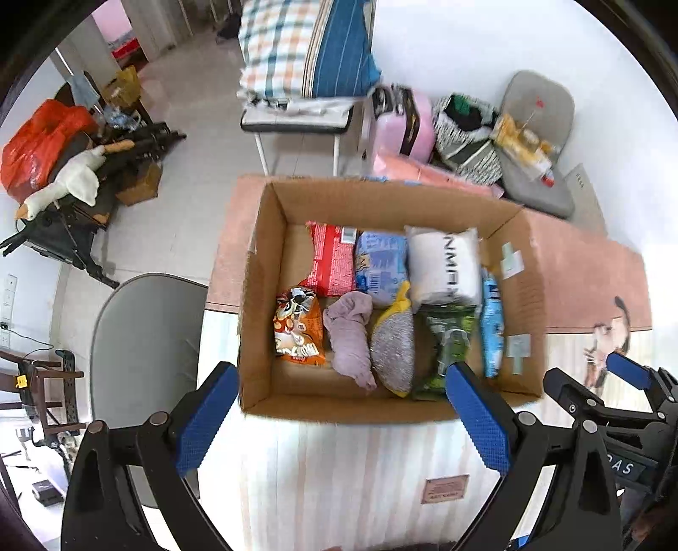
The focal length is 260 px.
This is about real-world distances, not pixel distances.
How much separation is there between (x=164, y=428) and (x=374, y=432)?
0.300 meters

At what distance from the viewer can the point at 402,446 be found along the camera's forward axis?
299 mm

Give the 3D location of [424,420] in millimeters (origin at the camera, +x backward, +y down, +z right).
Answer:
(-207, 121, 76)

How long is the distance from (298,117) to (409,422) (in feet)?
3.189

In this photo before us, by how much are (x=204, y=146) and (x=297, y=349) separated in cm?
159.7

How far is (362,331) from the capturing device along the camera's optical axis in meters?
0.293

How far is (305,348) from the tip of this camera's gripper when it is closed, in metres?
0.154

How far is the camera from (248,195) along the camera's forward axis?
383 mm

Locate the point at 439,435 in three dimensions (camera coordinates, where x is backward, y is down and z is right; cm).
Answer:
(-30.2, 20.7, 13.7)

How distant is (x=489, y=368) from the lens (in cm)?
29.0

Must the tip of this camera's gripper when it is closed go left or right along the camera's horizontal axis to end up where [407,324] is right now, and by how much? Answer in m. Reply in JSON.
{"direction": "right", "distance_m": 0.073}

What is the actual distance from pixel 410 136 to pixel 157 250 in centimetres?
129.7

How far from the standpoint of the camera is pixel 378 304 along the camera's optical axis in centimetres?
31.9

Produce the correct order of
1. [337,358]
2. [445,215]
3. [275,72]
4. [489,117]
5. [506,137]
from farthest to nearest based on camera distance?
[489,117] > [506,137] > [275,72] > [445,215] > [337,358]

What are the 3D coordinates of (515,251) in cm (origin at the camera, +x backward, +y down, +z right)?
(-29.6, -5.0, 23.8)

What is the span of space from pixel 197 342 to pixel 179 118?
200.7 cm

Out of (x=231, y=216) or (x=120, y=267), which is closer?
(x=231, y=216)

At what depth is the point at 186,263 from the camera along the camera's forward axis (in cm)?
108.9

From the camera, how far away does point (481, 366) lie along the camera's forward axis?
31.8cm

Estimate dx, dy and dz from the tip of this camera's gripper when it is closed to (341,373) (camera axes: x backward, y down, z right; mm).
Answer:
(-157, 64, 0)

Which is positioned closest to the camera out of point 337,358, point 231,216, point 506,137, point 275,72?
point 337,358

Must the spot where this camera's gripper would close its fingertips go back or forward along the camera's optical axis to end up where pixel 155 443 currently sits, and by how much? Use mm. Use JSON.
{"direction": "back", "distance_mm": 76}

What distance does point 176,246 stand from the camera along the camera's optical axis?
1.111m

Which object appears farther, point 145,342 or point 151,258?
point 151,258

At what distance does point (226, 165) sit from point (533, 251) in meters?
1.467

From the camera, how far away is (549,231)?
39.0cm
